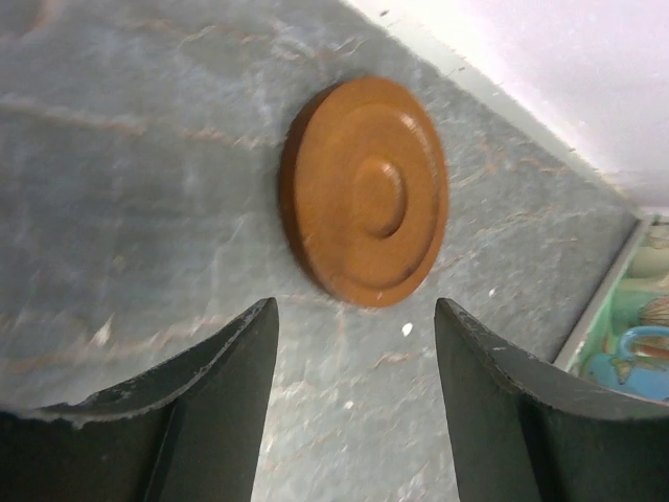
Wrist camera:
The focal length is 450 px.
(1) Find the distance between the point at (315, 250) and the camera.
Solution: ~19.3 cm
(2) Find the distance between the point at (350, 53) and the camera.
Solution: ~21.1 cm
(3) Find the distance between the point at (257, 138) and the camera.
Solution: ~18.0 cm
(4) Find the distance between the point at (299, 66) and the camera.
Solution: ~19.1 cm
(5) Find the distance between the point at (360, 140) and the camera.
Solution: ~20.7 cm
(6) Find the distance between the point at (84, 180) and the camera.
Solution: ~14.0 cm
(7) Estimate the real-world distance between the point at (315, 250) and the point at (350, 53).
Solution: ~9.5 cm
